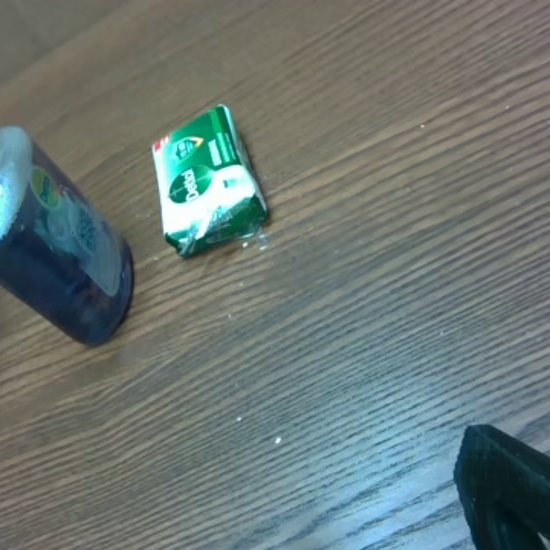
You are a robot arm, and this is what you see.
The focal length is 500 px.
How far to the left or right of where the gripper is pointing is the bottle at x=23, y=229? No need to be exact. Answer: Left by 9 cm.
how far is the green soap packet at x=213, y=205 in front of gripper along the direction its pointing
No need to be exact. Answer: 18 cm.
